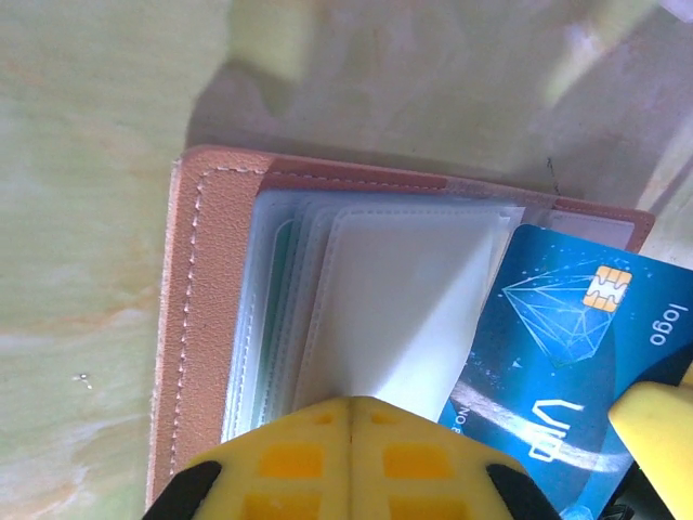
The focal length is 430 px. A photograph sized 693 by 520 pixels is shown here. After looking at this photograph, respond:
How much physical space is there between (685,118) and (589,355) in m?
0.116

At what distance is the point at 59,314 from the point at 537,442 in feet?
0.384

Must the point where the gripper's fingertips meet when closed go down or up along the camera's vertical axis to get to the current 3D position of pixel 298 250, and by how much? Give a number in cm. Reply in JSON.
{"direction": "up", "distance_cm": 3.1}

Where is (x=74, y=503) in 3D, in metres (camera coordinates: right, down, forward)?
(-0.051, 0.046, 0.079)

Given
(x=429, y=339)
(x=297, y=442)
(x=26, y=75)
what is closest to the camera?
(x=26, y=75)

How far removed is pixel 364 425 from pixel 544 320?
0.061m

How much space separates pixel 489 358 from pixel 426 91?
0.238ft

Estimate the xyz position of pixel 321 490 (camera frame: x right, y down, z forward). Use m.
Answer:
(-0.003, 0.031, 0.058)

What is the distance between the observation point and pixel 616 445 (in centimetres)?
11.2

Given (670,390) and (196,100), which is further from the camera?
(670,390)

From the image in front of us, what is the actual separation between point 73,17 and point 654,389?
137mm

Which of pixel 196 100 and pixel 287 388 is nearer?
pixel 196 100

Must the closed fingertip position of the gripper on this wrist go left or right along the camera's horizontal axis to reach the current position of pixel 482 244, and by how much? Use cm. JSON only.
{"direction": "right", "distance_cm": 3.0}

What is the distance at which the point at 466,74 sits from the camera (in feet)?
0.292

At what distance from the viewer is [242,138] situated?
0.068 meters

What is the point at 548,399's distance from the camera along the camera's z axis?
0.114 m

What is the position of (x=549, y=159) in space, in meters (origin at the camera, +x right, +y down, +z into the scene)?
(0.058, -0.028, 0.120)

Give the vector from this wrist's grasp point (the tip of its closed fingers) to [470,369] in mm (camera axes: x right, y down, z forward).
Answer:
(34, 1, 23)

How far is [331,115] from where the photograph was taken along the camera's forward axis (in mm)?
75

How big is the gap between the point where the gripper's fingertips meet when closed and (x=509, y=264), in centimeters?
5.3

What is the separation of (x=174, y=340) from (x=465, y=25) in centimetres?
8.0

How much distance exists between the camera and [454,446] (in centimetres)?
6.9

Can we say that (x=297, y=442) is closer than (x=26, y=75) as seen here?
No

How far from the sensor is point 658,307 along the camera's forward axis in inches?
4.07

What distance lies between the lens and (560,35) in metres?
0.101

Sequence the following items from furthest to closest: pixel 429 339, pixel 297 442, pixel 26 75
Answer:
pixel 429 339 → pixel 297 442 → pixel 26 75

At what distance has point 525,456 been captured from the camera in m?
0.117
